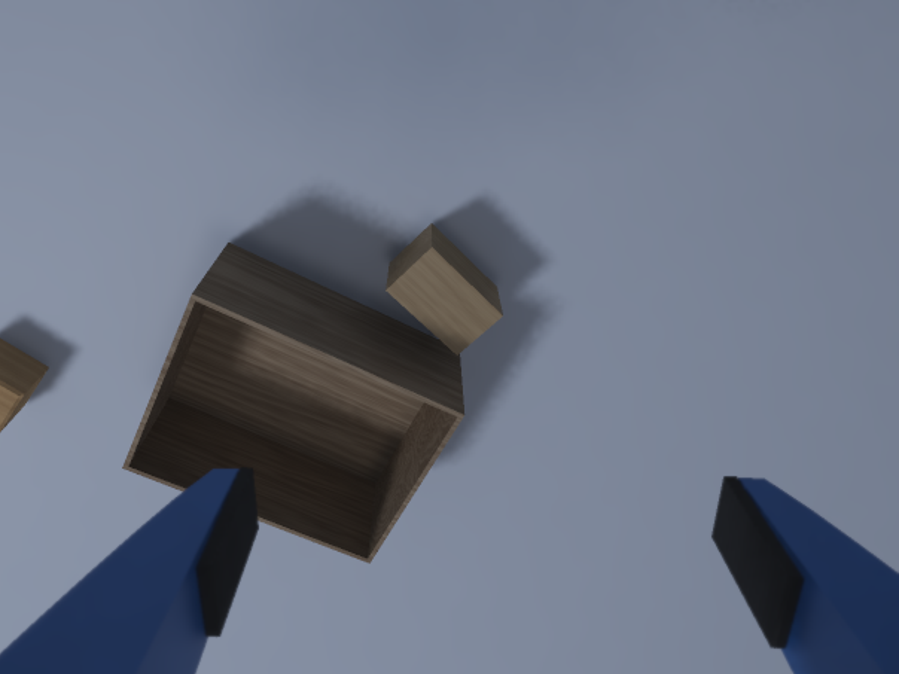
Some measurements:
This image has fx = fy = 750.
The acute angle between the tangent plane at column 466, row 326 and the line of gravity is 90°.
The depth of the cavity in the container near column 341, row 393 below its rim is 5.5 centimeters.
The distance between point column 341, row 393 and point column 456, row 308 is 8.3 centimeters.
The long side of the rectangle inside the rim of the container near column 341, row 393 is 11.0 centimeters.
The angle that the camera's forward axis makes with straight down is 26°.
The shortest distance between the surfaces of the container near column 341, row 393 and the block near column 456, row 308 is 1.0 centimeters.
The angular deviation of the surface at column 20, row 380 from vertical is 0°.
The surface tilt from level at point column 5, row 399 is 1°.
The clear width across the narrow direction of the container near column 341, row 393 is 8.4 centimeters.
